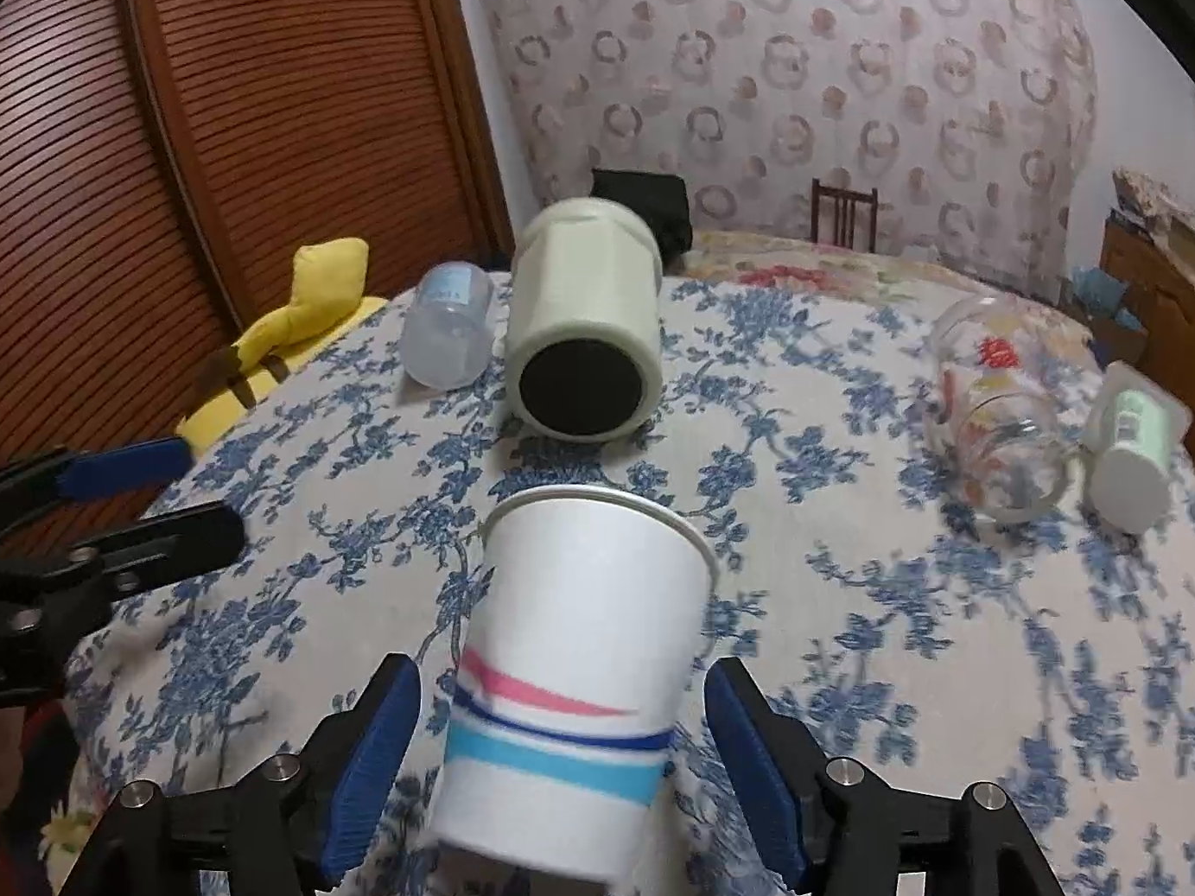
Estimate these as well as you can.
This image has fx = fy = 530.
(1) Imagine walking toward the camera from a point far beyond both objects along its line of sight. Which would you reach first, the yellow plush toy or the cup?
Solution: the yellow plush toy
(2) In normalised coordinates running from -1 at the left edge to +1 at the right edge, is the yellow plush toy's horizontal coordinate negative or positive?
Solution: negative
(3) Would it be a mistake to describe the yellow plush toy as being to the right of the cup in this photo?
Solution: yes
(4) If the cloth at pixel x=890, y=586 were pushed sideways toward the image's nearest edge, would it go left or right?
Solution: right
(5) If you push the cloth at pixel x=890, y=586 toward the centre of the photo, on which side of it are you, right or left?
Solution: right
